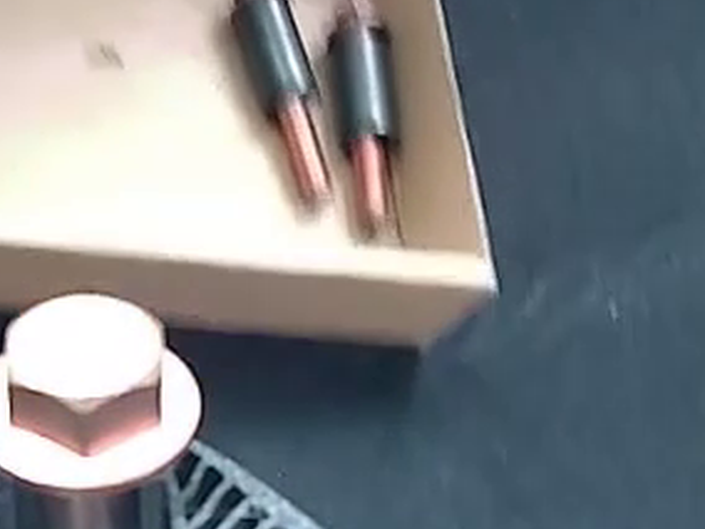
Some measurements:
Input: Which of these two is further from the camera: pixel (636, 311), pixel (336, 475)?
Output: It's pixel (636, 311).
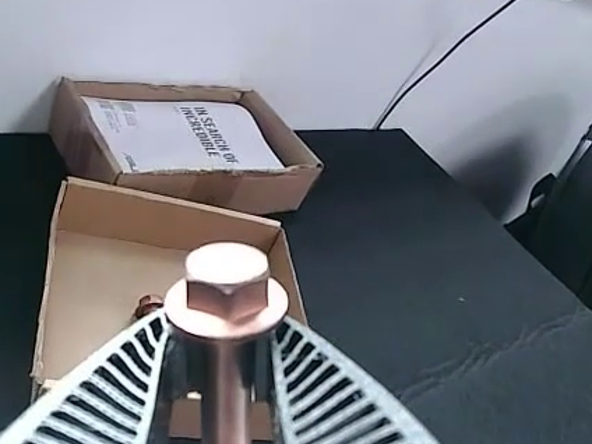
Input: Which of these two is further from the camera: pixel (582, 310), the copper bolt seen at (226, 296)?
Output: It's pixel (582, 310).
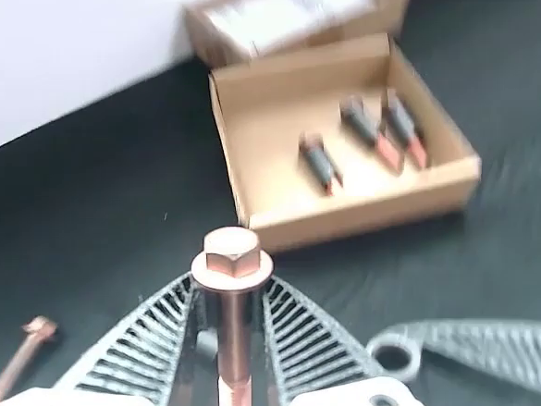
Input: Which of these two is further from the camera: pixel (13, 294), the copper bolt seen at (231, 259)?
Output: It's pixel (13, 294).
